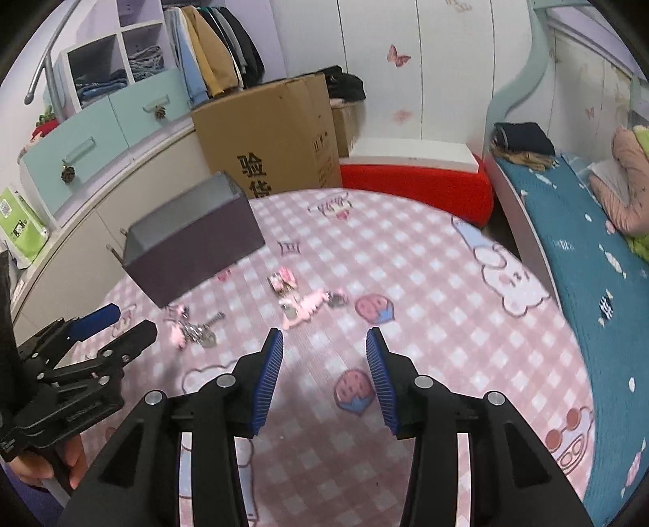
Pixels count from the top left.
What depth would a depth sensor at the camera report for the charm at (195, 328)? 205 millimetres
What depth would a depth sensor at the camera report for the red bench at (418, 183)? 1079 millimetres
What depth would a depth sensor at the camera report for the tall cardboard box at (276, 138)? 732 millimetres
What depth would a depth sensor at the camera report for the tin at (191, 239)? 211 millimetres
What depth would a depth sensor at the camera report for point (164, 184)? 719 millimetres
